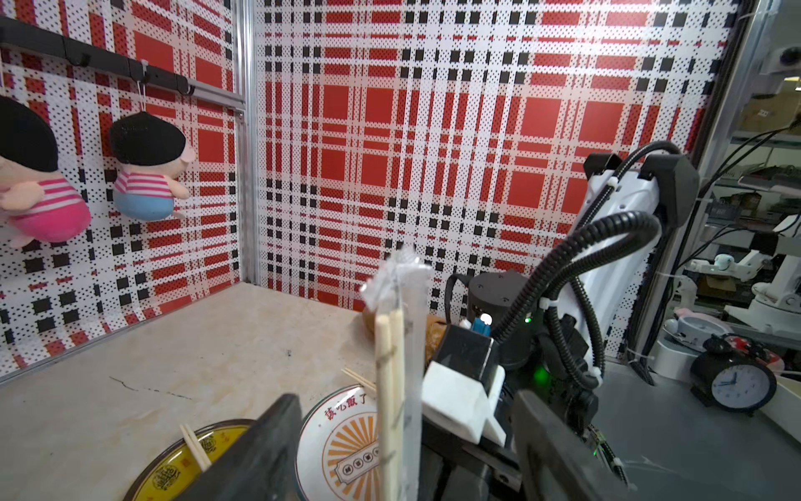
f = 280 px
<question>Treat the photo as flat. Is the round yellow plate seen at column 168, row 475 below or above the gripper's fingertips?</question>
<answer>below</answer>
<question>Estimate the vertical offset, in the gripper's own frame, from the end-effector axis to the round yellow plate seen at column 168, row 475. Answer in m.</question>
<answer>down 0.262</answer>
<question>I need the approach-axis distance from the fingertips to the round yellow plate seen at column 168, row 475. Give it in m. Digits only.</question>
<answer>0.109</answer>
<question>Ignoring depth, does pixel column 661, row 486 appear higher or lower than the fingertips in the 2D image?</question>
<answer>lower</answer>
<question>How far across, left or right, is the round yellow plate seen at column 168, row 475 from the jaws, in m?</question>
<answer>left 0.261</answer>
